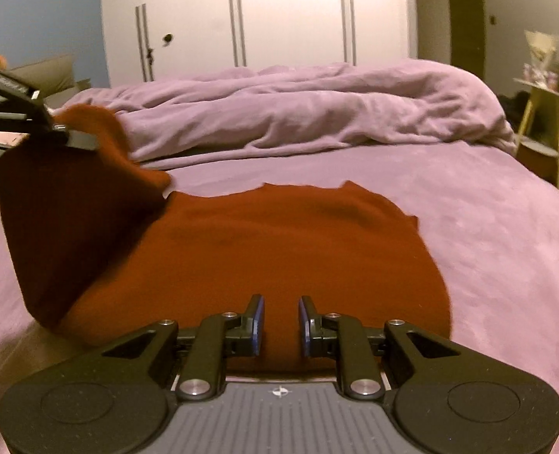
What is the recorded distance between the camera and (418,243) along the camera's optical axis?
0.758 ft

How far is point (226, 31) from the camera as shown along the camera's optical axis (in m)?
1.774

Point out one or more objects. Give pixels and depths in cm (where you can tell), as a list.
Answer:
- rust-brown knit garment (276,244): 22.3 cm
- small yellow side table (544,124)
- crumpled purple duvet (315,104): 53.5 cm
- purple bed sheet (489,244): 24.9 cm

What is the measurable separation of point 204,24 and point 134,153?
1.836m

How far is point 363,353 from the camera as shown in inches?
2.77

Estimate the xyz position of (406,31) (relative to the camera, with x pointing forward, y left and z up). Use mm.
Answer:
(1577, -905, 1411)

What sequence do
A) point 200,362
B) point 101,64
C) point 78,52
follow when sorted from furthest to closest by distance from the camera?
point 101,64 → point 78,52 → point 200,362

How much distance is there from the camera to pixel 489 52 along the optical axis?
1.886m

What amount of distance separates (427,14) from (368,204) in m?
3.873

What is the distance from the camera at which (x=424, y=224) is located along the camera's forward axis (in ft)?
0.961

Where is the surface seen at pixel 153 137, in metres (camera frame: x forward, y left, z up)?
(0.552, 0.267, 0.192)

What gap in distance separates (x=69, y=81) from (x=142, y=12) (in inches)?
35.82

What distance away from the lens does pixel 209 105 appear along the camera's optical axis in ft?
1.835

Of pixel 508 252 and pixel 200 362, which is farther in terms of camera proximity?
pixel 508 252

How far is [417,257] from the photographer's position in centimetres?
21.5

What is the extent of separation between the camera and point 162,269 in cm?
19.7

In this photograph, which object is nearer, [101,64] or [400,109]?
[400,109]

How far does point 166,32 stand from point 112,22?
0.615m
